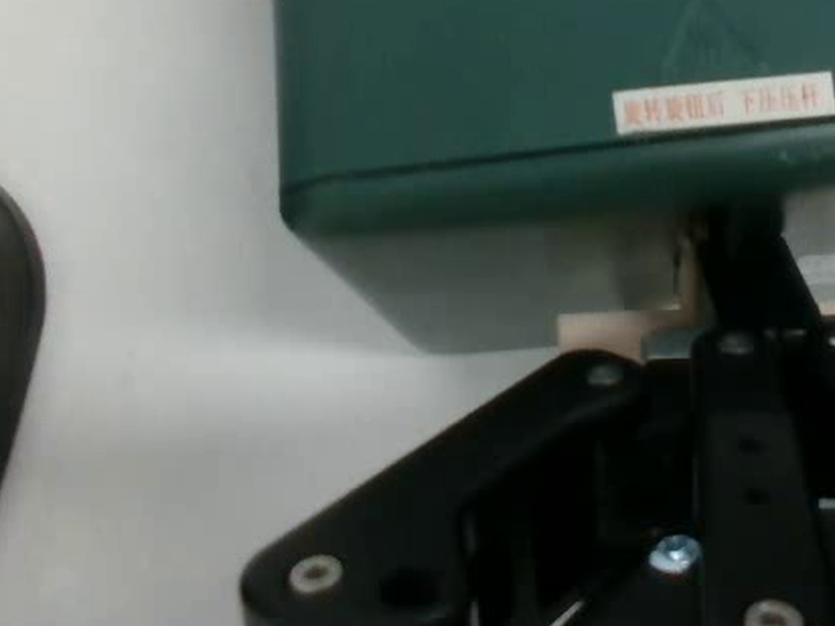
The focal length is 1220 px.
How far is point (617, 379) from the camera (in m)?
0.14
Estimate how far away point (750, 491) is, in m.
0.11
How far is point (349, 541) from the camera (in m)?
0.12
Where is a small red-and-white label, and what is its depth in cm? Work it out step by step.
Pixel: (726, 106)
Opposite edges: (616, 114), (833, 93)
Size in pixels = √((833 − 616)² + (114 − 93)²) = 218 px
True size ≈ 2.8 cm
Depth = focal length × true size ÷ size in pixels = 1220 × 2.8 ÷ 218 = 15.7 cm
